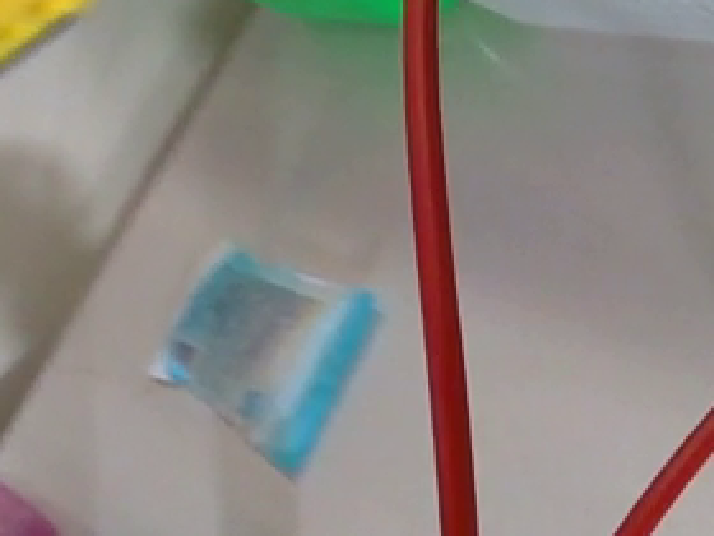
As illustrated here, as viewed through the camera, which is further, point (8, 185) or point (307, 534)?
point (8, 185)

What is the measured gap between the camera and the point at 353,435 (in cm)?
46.6

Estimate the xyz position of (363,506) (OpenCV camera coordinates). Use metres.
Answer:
(0.003, 0.104, 0.441)

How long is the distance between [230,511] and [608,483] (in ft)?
0.730

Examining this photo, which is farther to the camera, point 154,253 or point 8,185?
point 8,185

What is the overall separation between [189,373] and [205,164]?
0.189m

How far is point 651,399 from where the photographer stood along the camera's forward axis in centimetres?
35.6

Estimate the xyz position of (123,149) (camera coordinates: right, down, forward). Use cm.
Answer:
(-18.0, -9.2, 80.1)

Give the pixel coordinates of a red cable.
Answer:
(432, 121)

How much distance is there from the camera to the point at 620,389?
36.7 centimetres

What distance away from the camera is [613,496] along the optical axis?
349 millimetres

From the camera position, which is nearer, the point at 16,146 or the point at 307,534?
the point at 307,534

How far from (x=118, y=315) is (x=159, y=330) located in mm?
64

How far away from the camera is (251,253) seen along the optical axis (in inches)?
23.83

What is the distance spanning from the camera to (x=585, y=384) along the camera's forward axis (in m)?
0.381

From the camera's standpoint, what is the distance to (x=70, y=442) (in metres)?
0.668

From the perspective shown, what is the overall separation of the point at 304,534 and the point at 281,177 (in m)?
0.243

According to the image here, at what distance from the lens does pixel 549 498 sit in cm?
36.9
